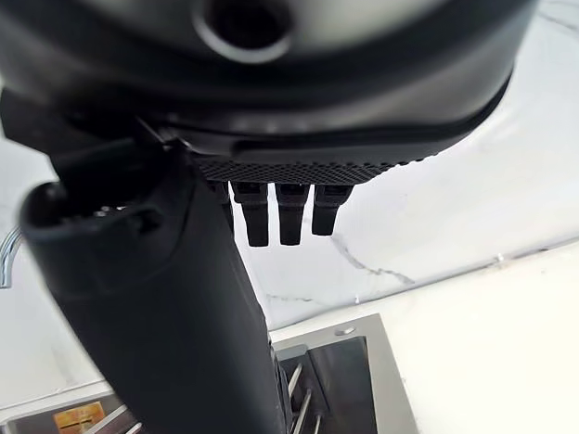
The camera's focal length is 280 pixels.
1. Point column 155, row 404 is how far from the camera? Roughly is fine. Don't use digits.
six centimetres
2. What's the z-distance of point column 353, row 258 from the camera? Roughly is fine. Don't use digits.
forty-eight centimetres
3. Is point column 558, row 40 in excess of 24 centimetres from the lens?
yep
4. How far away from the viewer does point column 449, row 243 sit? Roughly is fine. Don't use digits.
forty-four centimetres
